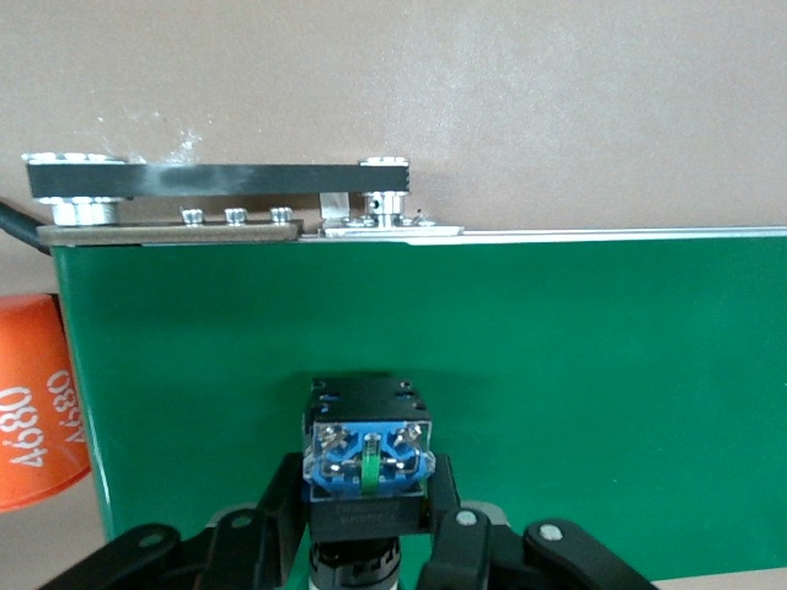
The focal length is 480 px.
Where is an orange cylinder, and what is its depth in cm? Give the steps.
Position in the image: (44, 460)
Edge pixels: (44, 295), (44, 498)
Size in the image = 498 - 295 = 203 px
True size ≈ 8.5 cm
Depth = focal length · true size / size in the image = 480 · 8.5 / 203 = 20.1 cm
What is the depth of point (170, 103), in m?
0.20
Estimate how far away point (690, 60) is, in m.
0.22
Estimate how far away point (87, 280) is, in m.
0.15
